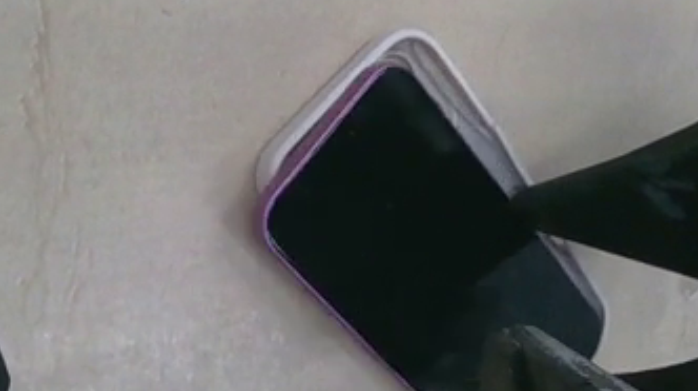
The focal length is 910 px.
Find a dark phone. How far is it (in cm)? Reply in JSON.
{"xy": [398, 232], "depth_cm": 28.1}
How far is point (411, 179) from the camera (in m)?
0.278
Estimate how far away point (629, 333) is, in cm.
36.6
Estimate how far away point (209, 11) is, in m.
0.261
